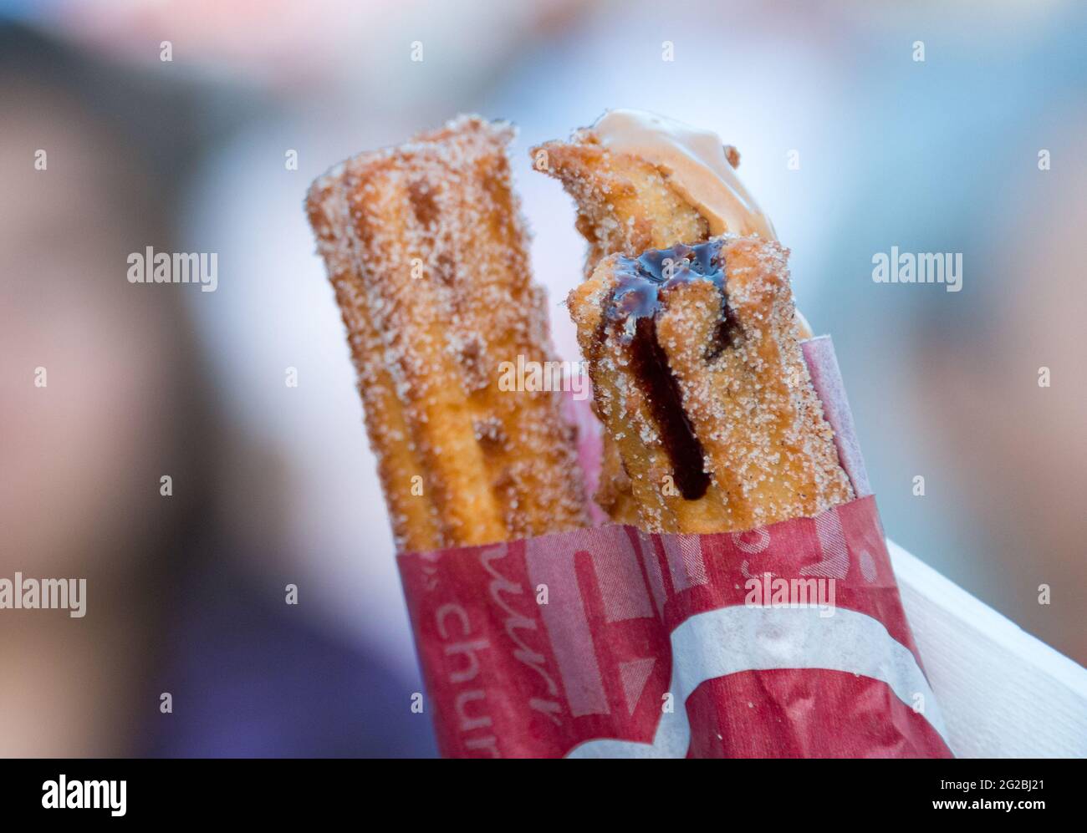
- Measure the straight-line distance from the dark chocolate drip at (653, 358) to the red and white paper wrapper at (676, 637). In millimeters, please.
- 46 mm
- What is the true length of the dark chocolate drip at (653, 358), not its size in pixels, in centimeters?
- Around 3.7 cm, longest side.
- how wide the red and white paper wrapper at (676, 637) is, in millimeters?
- Just about 79 mm.
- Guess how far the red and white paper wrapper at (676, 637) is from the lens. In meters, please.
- It's roughly 0.159 m from the lens.
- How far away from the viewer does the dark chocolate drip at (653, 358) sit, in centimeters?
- About 14.6 cm from the camera.
